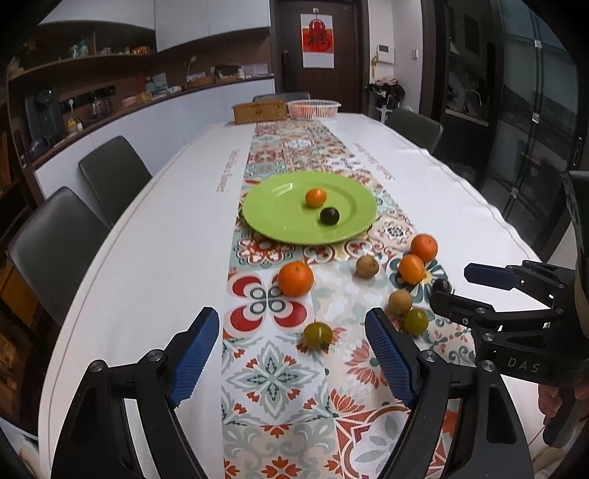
Input: Would the orange at (295, 276) go between two walls 0.83 inches apart?
Output: no
Input: Depth of the white basket from the viewer? No need to be exact. Spell it out.
Output: thirty-six inches
Input: The wicker box at (271, 110) is how far from the camera? No need to be exact. Spell it out.
Output: thirty-seven inches
Input: How far back from the lens is the dark round fruit at (330, 215)? No need to be exact. Spell it out.
Output: thirteen inches
